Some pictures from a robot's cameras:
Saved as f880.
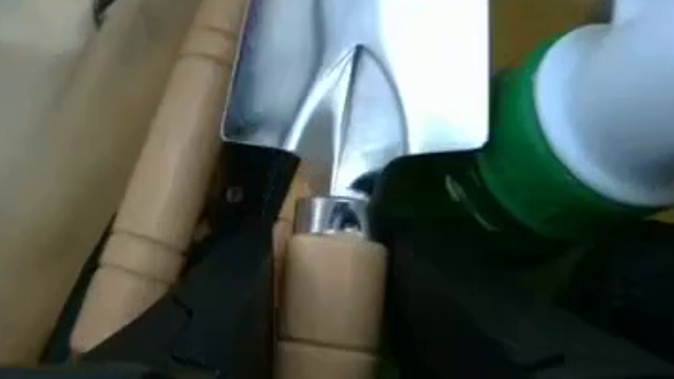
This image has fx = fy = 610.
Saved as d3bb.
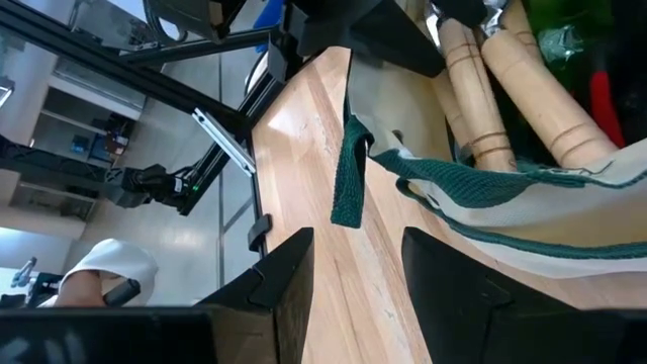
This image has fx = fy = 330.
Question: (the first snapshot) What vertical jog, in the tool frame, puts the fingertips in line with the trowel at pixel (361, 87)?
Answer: 28 mm up.

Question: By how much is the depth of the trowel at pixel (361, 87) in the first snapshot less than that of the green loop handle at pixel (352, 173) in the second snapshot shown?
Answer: 43 mm.

